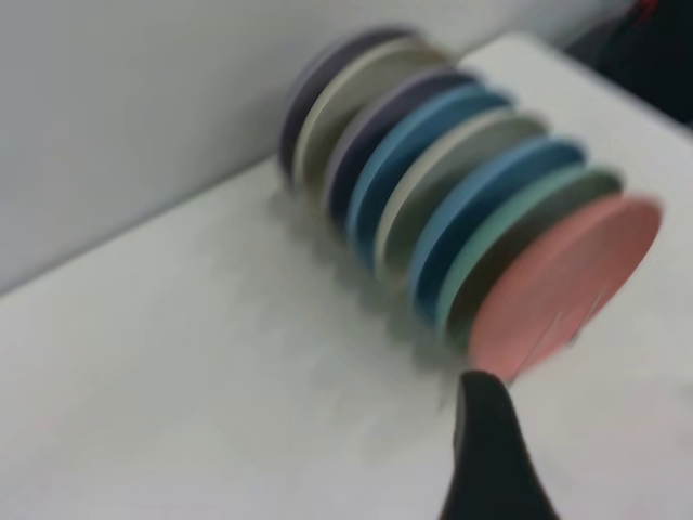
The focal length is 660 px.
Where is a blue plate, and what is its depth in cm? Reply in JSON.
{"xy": [531, 161], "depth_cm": 45.6}
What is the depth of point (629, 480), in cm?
52.3
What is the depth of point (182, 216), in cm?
66.1
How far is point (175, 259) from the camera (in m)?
0.629
